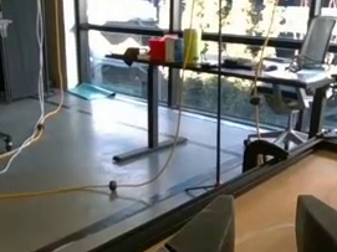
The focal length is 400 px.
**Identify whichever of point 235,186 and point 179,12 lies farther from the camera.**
Point 179,12.

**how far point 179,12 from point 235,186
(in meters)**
3.64 m.

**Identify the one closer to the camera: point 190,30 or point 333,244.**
Point 333,244.

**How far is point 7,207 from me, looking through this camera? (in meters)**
2.25 m.

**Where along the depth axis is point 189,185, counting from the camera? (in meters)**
2.53 m.

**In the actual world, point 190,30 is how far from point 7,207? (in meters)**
1.41 m.

